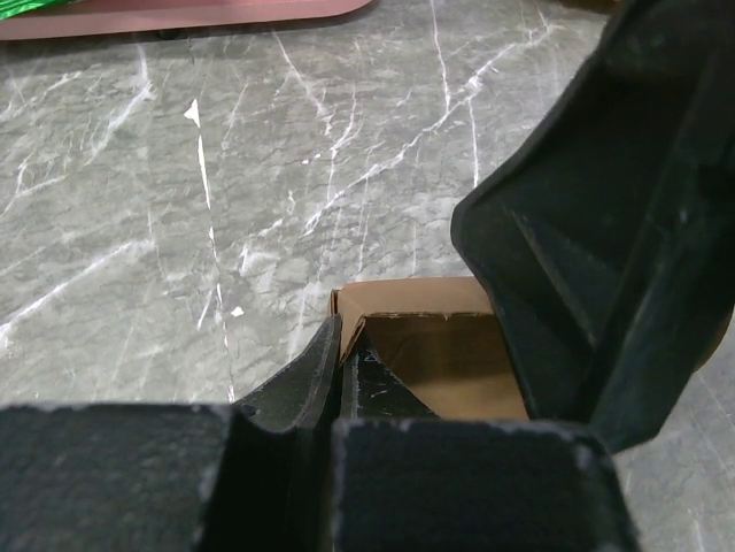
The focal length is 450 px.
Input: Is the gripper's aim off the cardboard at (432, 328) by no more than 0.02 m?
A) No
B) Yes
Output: A
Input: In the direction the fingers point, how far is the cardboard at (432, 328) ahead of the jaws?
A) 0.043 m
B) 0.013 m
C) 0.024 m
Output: B
